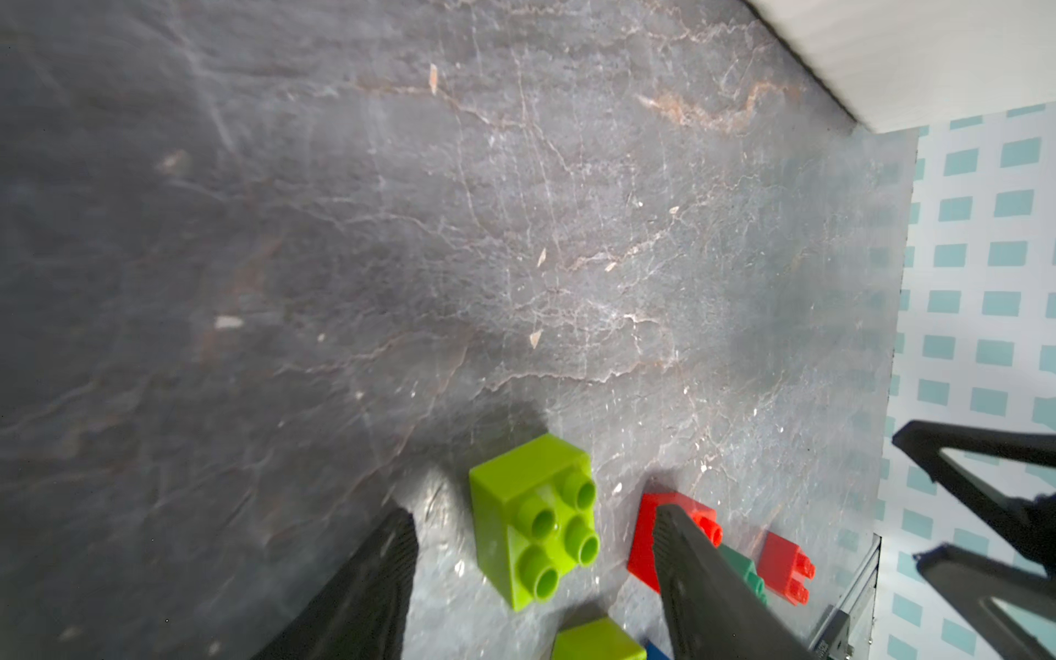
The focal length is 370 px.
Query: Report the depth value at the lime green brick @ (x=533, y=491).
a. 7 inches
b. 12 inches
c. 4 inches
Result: c.
